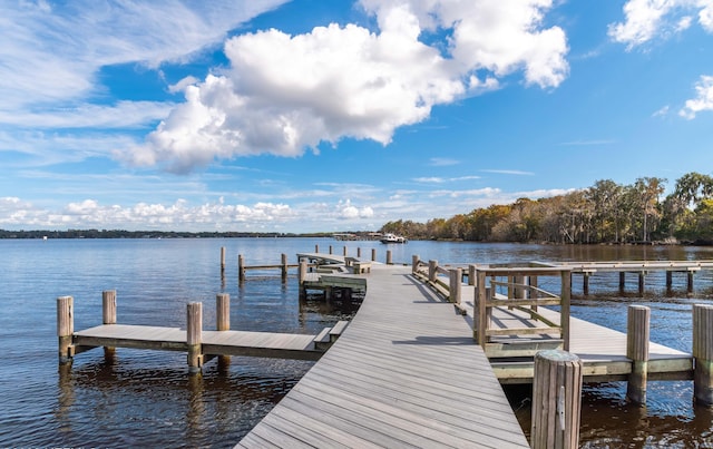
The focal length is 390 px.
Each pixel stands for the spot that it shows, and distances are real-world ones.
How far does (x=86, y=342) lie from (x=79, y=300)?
15485 mm

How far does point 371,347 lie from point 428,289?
24.6ft

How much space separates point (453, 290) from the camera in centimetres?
1139

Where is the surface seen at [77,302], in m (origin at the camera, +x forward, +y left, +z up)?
(21.95, 15.79, -4.41)

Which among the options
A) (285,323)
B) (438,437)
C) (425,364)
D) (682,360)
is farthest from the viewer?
(285,323)

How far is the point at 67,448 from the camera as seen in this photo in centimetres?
676

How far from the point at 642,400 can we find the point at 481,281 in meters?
4.08

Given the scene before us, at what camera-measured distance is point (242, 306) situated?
20031 millimetres

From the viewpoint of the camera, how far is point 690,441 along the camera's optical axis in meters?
6.60

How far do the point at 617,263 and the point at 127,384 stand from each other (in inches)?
1018

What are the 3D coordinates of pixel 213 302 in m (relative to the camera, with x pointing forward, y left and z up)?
(21.36, 7.88, -4.29)

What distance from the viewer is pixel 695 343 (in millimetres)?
7395

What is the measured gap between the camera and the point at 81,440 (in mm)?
7027

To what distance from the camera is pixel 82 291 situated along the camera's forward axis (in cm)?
2631

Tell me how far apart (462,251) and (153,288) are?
5634 cm

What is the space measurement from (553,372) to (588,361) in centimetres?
452

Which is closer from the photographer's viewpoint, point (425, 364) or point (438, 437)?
point (438, 437)

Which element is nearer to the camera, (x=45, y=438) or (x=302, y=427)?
(x=302, y=427)

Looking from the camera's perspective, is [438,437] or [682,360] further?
[682,360]

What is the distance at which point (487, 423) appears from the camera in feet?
14.2

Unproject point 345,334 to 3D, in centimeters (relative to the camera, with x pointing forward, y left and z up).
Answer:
(808, 22, -230)

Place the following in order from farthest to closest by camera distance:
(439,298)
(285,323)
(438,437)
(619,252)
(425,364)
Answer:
(619,252) > (285,323) > (439,298) > (425,364) > (438,437)

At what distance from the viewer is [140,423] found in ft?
24.8
